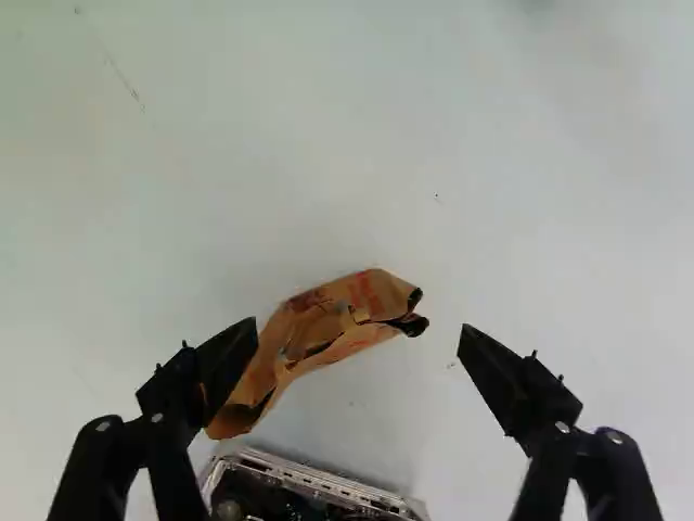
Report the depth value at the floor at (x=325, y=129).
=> About 69.0cm
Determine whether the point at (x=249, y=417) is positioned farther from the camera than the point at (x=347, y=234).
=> No
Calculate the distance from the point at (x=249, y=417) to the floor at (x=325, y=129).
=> About 67.9cm
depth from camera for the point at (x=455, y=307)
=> About 70.6cm
